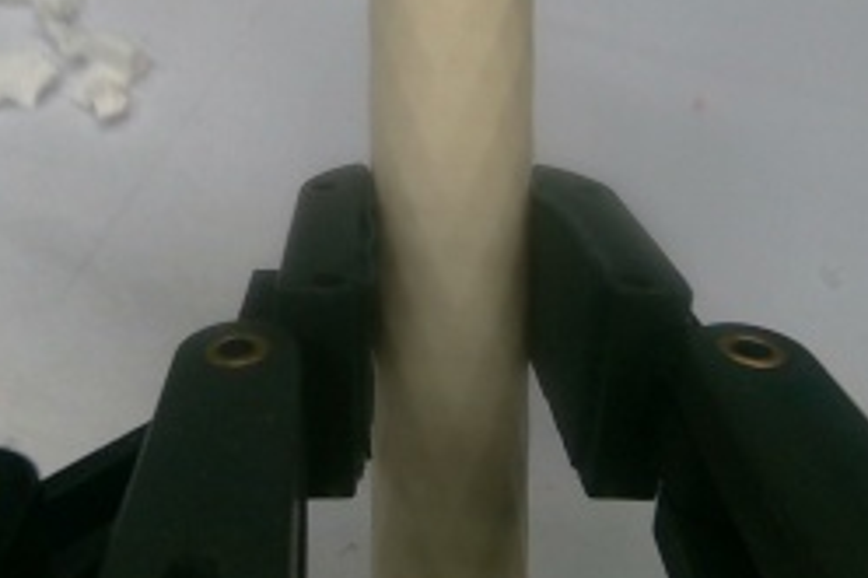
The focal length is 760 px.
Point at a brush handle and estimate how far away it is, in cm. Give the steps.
Pixel: (449, 106)
Opposite edges: (379, 210), (526, 210)
Apparent size = 526 - 379 = 147 px
Actual size: about 1.9 cm
Depth = focal length * actual size / apparent size = 760 * 1.9 / 147 = 9.8 cm
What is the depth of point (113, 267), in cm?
18.7
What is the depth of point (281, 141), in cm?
20.9
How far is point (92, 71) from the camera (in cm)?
22.3
